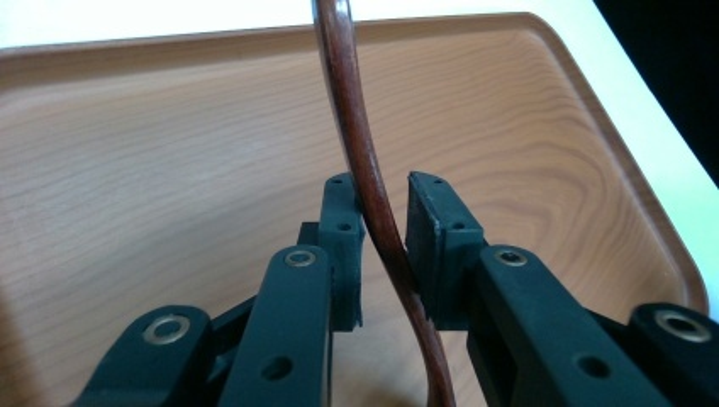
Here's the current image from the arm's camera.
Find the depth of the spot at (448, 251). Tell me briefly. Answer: The depth of the spot at (448, 251) is 80mm.
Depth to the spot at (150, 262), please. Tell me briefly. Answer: The depth of the spot at (150, 262) is 119mm.
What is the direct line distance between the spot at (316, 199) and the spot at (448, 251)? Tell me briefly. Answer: The straight-line distance between the spot at (316, 199) and the spot at (448, 251) is 87mm.
